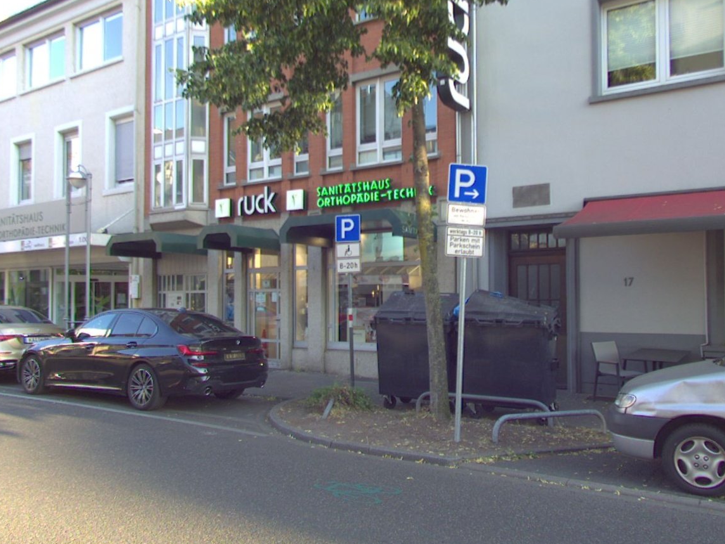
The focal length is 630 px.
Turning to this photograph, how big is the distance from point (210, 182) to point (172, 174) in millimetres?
2235

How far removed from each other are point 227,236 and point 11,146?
11027 millimetres

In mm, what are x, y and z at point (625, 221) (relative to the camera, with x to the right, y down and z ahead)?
(3280, -610, 7836)

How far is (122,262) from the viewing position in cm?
1619

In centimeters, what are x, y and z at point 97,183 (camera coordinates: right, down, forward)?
(-727, -235, 1745)

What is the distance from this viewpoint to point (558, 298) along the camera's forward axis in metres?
10.5

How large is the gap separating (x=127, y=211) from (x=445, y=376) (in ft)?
39.1

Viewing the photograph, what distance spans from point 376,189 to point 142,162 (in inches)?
294

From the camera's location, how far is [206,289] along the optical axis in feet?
49.0

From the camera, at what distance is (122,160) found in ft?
56.2

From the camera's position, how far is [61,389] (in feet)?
32.9

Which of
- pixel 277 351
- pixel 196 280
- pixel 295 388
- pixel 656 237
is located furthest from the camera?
pixel 196 280

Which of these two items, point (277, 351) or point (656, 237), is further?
point (277, 351)

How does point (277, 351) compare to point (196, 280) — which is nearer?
point (277, 351)

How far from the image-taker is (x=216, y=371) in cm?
889

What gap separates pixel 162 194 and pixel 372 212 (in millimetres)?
5873

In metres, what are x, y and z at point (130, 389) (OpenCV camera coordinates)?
(-3.29, 1.62, 8.97)

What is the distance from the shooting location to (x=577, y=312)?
9.98 m

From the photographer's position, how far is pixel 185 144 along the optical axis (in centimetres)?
1479

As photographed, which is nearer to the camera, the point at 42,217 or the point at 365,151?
the point at 365,151

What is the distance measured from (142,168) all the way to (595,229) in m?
12.1

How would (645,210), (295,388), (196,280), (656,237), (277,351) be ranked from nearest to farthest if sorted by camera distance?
1. (645,210)
2. (656,237)
3. (295,388)
4. (277,351)
5. (196,280)

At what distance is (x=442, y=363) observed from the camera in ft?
24.7
